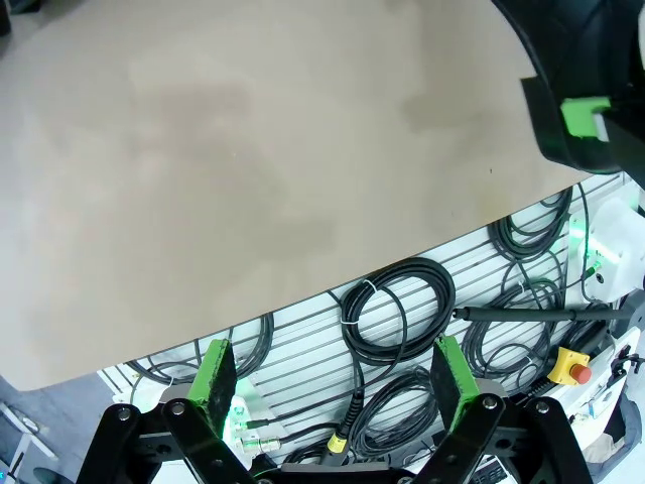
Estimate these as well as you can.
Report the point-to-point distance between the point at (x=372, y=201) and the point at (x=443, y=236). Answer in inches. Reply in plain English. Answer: From the point at (x=372, y=201) to the point at (x=443, y=236) it is 3 inches.
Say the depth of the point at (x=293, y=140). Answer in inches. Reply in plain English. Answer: The photo places the point at (x=293, y=140) at a depth of 10 inches.
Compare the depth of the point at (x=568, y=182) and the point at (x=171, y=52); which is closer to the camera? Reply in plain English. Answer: Between the point at (x=171, y=52) and the point at (x=568, y=182), the nearer to the camera turns out to be the point at (x=171, y=52).
